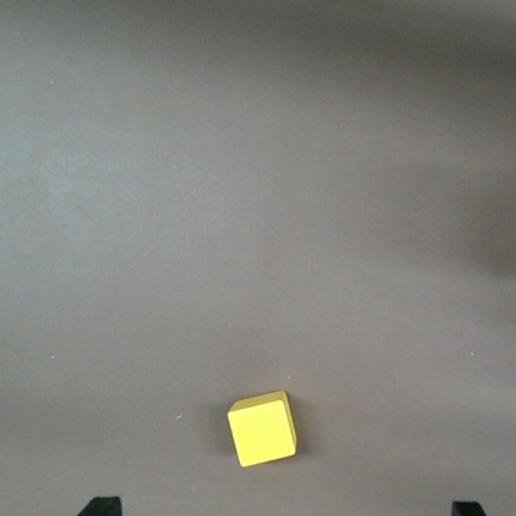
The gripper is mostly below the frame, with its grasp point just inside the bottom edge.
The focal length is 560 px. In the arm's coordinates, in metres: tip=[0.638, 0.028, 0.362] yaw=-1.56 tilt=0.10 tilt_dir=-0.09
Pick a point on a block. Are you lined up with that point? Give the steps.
Block: pixel (262, 431)
Where the gripper would land: (310, 369)
Error right in the image ≈ -0.042 m
Error up in the image ≈ -0.048 m
Image right, in the arm's axes = (cos(yaw), sin(yaw)) = (cos(-1.56), sin(-1.56)) = (0.011, -1.000)
Image up, in the arm's axes = (-sin(yaw), cos(yaw)) = (1.000, 0.011)
Move = error right × image right + error up × image up = -0.042 × (0.011, -1.000) + (-0.048) × (1.000, 0.011) = (-0.048, 0.041) m
Goal = tip + move = (0.638, 0.028) + (-0.048, 0.041) = (0.590, 0.069) m
Length of the move = √((-0.048)² + 0.041²) = 0.063 m
Lined up (within 0.02 m)? 0.063 ≥ 0.02, so no
